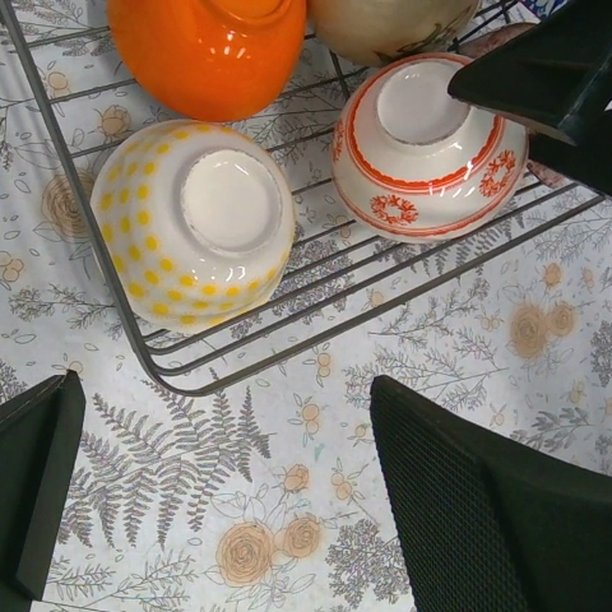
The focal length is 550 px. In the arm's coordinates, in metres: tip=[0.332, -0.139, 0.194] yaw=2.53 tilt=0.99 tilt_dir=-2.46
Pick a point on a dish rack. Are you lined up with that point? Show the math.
Dish rack: at (357, 274)
Going straight down, the gripper lands at: (104, 362)
Offset right in the image ≈ 0.175 m
Offset up in the image ≈ 0.060 m
Image right, in the arm's axes = (cos(yaw), sin(yaw)) = (cos(2.53), sin(2.53)) = (-0.819, 0.574)
Image up, in the arm's axes = (-sin(yaw), cos(yaw)) = (-0.574, -0.819)
Move = offset right × image right + offset up × image up = 0.175 × (-0.819, 0.574) + 0.060 × (-0.574, -0.819) = (-0.178, 0.051) m
Goal = tip + move = (0.332, -0.139) + (-0.178, 0.051) = (0.154, -0.088) m
Length of the move = √((-0.178)² + 0.051²) = 0.185 m
Lined up (within 0.02 m)? 0.185 ≥ 0.02, so no
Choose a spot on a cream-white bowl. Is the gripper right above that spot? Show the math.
Cream-white bowl: at (429, 153)
Going straight down, the gripper lands at: (104, 362)
Offset right in the image ≈ 0.143 m
Offset up in the image ≈ 0.109 m
Image right, in the arm's axes = (cos(yaw), sin(yaw)) = (cos(2.53), sin(2.53)) = (-0.819, 0.574)
Image up, in the arm's axes = (-sin(yaw), cos(yaw)) = (-0.574, -0.819)
Move = offset right × image right + offset up × image up = 0.143 × (-0.819, 0.574) + 0.109 × (-0.574, -0.819) = (-0.180, -0.007) m
Goal = tip + move = (0.332, -0.139) + (-0.180, -0.007) = (0.152, -0.146) m
Length of the move = √((-0.180)² + (-0.007)²) = 0.180 m
Lined up (within 0.02 m)? 0.180 ≥ 0.02, so no
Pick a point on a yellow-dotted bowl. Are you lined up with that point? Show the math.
Yellow-dotted bowl: at (193, 196)
Going straight down, the gripper lands at: (104, 362)
Offset right in the image ≈ 0.026 m
Offset up in the image ≈ 0.079 m
Image right, in the arm's axes = (cos(yaw), sin(yaw)) = (cos(2.53), sin(2.53)) = (-0.819, 0.574)
Image up, in the arm's axes = (-sin(yaw), cos(yaw)) = (-0.574, -0.819)
Move = offset right × image right + offset up × image up = 0.026 × (-0.819, 0.574) + 0.079 × (-0.574, -0.819) = (-0.067, -0.050) m
Goal = tip + move = (0.332, -0.139) + (-0.067, -0.050) = (0.265, -0.189) m
Length of the move = √((-0.067)² + (-0.050)²) = 0.084 m
Lined up (within 0.02 m)? 0.084 ≥ 0.02, so no
